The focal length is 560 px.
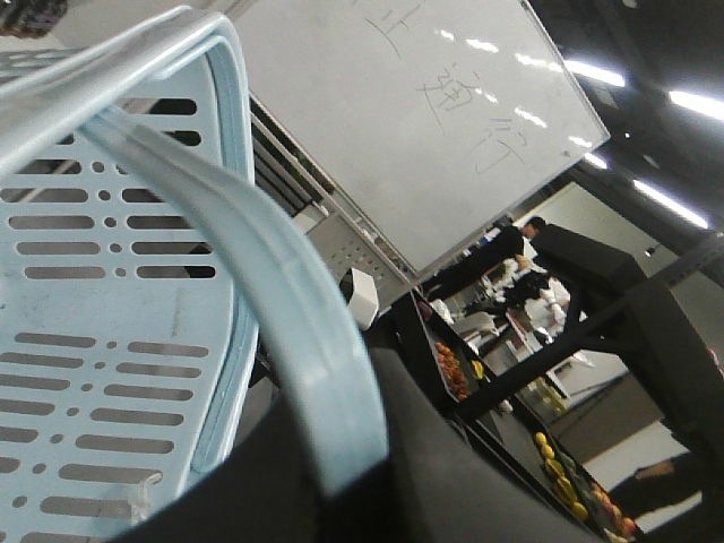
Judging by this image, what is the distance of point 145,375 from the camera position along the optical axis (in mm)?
311

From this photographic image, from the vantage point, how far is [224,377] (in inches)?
12.44

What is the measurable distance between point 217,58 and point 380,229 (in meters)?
1.835

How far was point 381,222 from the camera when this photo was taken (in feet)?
6.802

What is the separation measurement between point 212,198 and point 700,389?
1.416 m

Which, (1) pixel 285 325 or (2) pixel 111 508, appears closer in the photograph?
(1) pixel 285 325

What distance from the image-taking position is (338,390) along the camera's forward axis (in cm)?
8.3

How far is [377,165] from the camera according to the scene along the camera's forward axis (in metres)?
1.974

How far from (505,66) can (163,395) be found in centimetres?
180.2

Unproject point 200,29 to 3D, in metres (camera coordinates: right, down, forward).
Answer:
(-0.056, -0.084, 0.216)

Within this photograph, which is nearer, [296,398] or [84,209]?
[296,398]

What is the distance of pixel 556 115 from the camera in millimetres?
1939

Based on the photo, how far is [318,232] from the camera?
6.745 feet

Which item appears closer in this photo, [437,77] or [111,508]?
[111,508]

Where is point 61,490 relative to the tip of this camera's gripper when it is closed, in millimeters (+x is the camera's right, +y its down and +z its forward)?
(-127, 77, 131)

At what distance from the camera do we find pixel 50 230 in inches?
12.23

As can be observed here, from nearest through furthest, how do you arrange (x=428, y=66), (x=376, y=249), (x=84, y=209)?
(x=84, y=209), (x=428, y=66), (x=376, y=249)

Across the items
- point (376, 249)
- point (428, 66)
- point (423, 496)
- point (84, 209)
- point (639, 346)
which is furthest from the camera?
point (376, 249)

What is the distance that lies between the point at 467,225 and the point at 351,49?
77.4 cm

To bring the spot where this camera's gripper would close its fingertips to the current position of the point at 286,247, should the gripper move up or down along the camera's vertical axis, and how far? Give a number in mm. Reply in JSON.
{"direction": "up", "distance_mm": 30}

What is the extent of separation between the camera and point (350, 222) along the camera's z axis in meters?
2.034

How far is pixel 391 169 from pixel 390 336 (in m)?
0.643

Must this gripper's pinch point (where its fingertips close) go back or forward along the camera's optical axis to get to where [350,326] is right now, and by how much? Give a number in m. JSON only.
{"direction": "back", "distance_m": 0.033}

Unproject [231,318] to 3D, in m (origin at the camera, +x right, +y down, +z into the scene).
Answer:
(-0.070, 0.042, 0.337)

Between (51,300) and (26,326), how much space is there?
1.9 cm

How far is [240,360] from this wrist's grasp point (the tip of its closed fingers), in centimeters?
21.6

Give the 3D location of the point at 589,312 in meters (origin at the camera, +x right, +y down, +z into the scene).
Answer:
(0.675, 0.177, 1.568)
